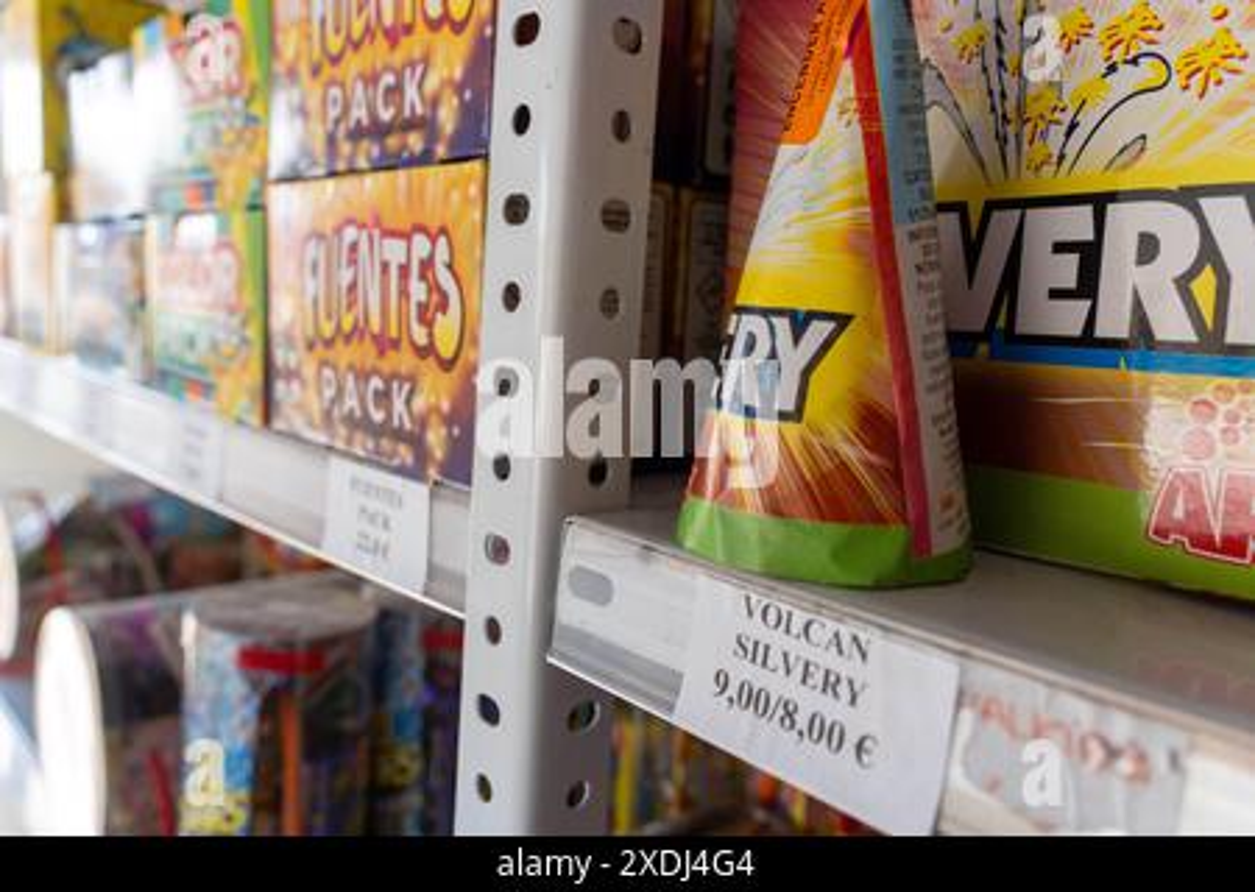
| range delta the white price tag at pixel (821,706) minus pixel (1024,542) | -2.1 inches |
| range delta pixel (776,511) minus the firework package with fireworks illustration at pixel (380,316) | -5.3 inches |
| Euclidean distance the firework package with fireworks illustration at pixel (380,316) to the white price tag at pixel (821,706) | 8.9 inches |
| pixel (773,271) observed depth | 14.1 inches |
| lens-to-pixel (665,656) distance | 14.2 inches |
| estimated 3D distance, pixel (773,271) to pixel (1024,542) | 4.1 inches |
